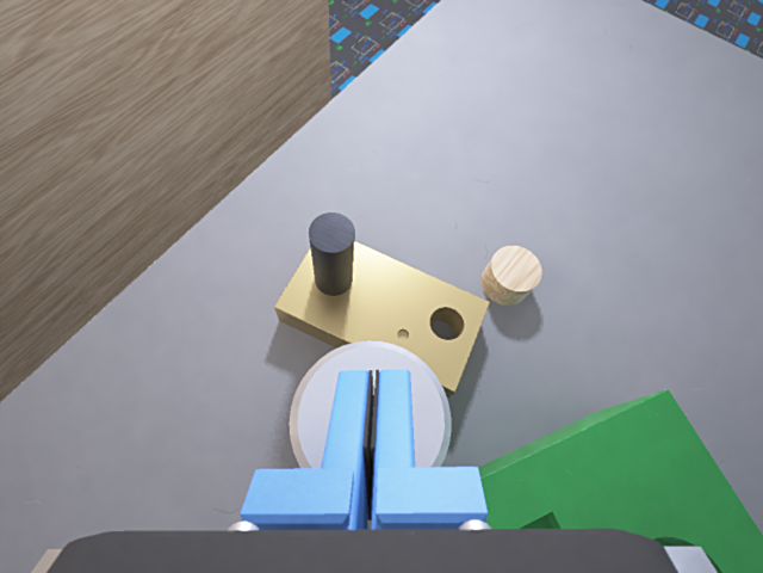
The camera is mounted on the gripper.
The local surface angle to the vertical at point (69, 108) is 0°.
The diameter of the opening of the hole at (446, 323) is 2.4cm.
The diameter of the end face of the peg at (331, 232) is 2.7cm.
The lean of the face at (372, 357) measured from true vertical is 90°.
